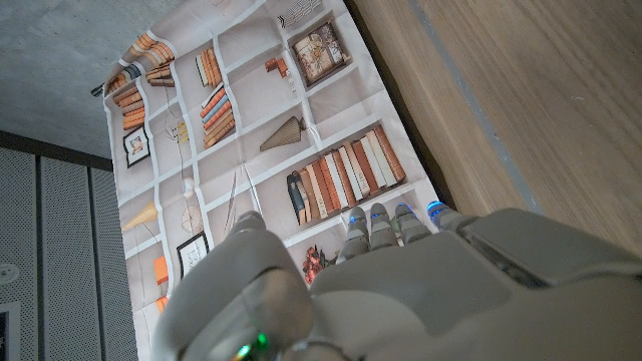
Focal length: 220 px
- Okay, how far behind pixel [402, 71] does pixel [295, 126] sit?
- 12.4 centimetres, approximately.
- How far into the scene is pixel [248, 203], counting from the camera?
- Around 57.5 centimetres.
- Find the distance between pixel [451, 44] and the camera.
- Close to 26.6 centimetres.
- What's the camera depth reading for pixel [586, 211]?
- Maybe 17.9 centimetres.
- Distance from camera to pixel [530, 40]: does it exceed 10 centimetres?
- yes
